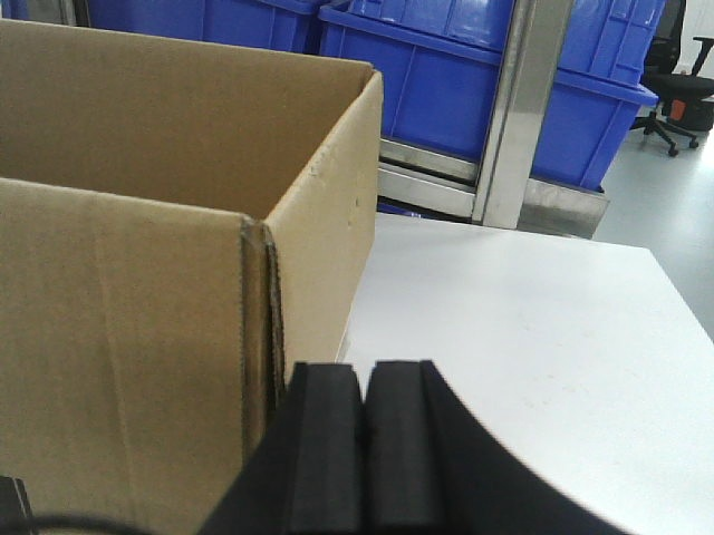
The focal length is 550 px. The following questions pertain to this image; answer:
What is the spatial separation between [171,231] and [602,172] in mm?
776

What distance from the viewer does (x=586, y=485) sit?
0.417 meters

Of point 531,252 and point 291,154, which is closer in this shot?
point 291,154

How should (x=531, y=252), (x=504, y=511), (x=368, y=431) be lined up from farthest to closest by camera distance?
(x=531, y=252) > (x=368, y=431) > (x=504, y=511)

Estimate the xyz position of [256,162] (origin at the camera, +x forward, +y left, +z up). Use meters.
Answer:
(0.452, 0.082, 0.069)

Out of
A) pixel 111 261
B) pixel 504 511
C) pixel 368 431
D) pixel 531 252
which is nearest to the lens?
pixel 504 511

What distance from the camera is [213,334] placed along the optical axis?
0.192 meters

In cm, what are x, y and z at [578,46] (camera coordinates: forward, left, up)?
(76.2, -29.9, 27.2)

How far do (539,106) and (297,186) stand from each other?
610 mm

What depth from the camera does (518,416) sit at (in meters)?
0.473

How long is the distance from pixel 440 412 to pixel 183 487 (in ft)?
0.587

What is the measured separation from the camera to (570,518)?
2.49 inches

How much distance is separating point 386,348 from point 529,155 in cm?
38.3

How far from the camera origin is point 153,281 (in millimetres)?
185

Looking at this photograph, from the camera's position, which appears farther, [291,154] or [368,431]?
[291,154]

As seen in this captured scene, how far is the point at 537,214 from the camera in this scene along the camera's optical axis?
2.769ft

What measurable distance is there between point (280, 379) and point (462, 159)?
2.200 ft

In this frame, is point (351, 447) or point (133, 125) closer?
point (351, 447)

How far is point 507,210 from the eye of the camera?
805 millimetres

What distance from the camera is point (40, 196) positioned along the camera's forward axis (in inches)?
7.00

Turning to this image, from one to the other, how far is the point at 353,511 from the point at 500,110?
0.740 m

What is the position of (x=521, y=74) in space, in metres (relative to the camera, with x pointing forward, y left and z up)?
(0.721, -0.211, 0.223)

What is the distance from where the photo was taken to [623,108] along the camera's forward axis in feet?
2.562
